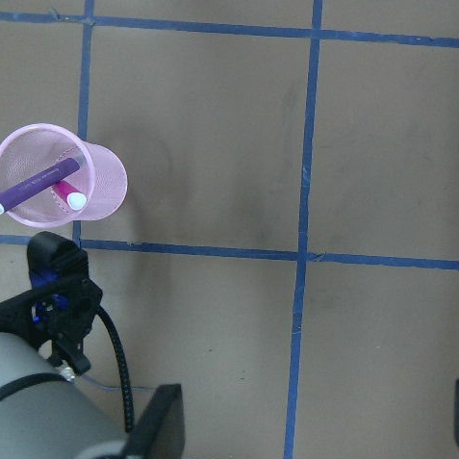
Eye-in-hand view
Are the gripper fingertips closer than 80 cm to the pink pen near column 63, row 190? yes
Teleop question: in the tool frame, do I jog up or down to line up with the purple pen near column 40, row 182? up
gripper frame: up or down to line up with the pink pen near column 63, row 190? up
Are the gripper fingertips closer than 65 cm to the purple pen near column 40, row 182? yes
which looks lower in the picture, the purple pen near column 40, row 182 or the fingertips the fingertips
